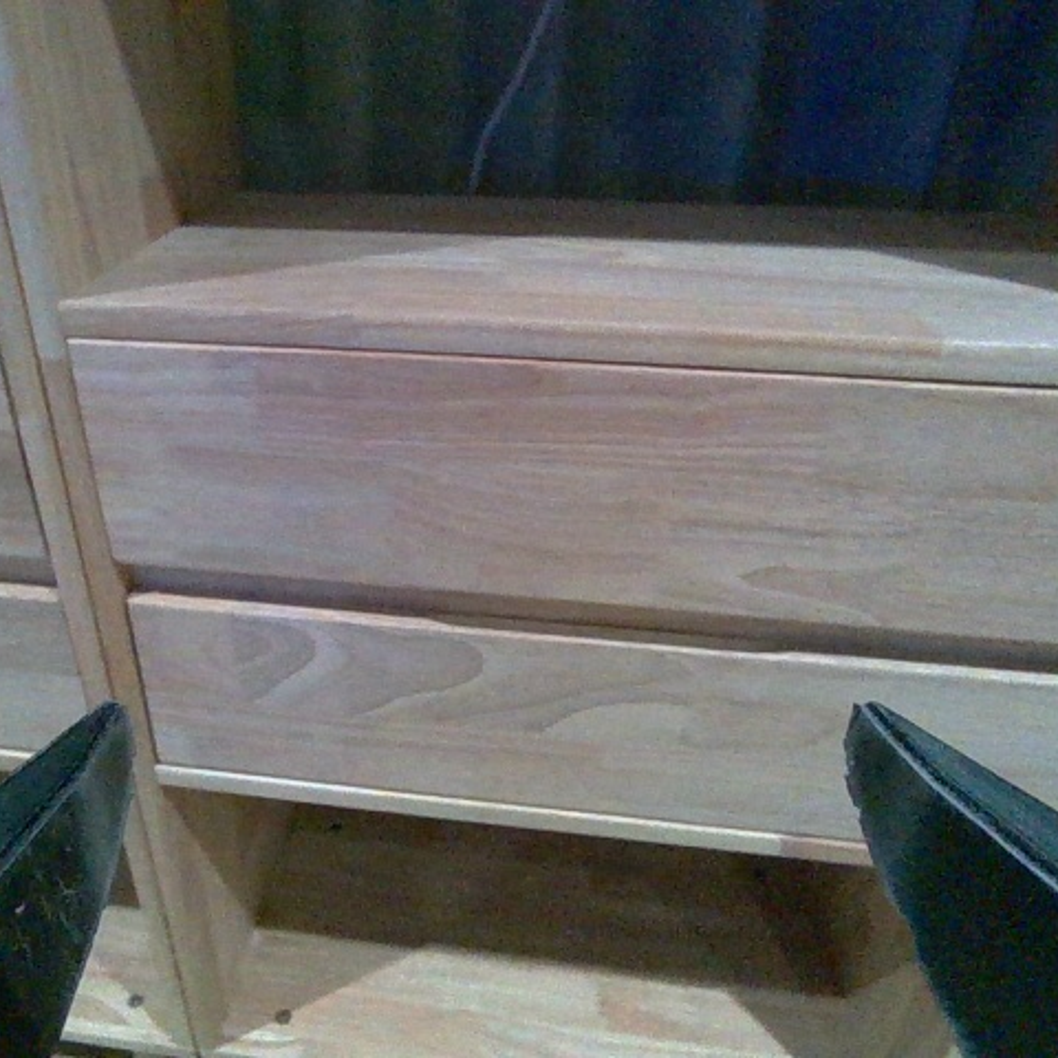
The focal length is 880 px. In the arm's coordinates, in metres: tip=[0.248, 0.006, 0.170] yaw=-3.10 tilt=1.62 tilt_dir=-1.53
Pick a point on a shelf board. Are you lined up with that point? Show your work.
Shelf board: at (816, 292)
Spot straight below the gripper: (478, 1037)
Gap right in the picture ≈ 0.186 m
Gap up in the picture ≈ 0.355 m
Picture right, in the arm's axes = (cos(yaw), sin(yaw)) = (cos(-3.10), sin(-3.10)) = (-0.999, -0.042)
Picture up, in the arm's axes = (-sin(yaw), cos(yaw)) = (0.042, -0.999)
Move = gap right × picture right + gap up × picture up = 0.186 × (-0.999, -0.042) + 0.355 × (0.042, -0.999) = (-0.171, -0.362) m
New position = tip + move = (0.248, 0.006) + (-0.171, -0.362) = (0.077, -0.356) m
Length of the move = √((-0.171)² + (-0.362)²) = 0.400 m
Lined up (within 0.02 m)? 0.400 ≥ 0.02, so no
